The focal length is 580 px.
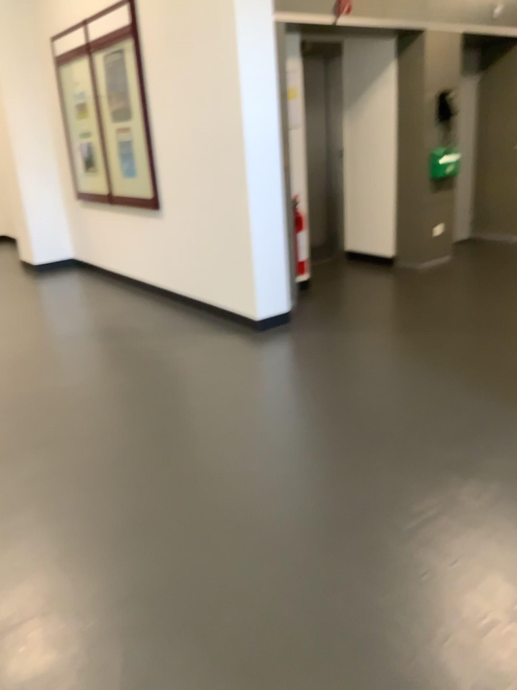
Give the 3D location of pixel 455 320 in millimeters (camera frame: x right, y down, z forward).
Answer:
(1463, -123, 4293)

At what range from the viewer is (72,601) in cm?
186

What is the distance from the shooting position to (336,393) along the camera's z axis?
3.21 meters

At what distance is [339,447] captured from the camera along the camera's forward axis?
8.73 ft

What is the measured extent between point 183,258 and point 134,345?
100 centimetres

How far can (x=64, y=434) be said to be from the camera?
2.95 m

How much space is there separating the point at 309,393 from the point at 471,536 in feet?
4.39

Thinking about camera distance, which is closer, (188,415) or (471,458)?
(471,458)

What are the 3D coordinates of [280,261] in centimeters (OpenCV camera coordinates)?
(17, -57, 438)

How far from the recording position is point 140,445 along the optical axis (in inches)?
110

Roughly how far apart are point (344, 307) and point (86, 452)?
263 cm

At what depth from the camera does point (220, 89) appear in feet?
12.5

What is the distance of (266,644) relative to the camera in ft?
5.41

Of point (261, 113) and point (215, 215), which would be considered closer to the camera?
point (261, 113)

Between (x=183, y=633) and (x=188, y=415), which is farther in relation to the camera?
(x=188, y=415)

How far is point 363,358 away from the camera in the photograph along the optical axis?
12.1 feet

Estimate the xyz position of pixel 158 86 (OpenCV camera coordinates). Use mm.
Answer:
(-752, -1918, 4434)

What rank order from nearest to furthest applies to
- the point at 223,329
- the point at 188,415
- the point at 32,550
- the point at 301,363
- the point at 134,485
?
the point at 32,550 → the point at 134,485 → the point at 188,415 → the point at 301,363 → the point at 223,329

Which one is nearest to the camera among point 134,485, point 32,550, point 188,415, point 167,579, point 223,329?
point 167,579

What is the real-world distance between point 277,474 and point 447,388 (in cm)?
124

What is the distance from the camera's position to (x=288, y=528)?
7.02 feet

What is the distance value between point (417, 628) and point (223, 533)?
0.75 meters

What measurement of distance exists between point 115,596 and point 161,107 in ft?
12.1
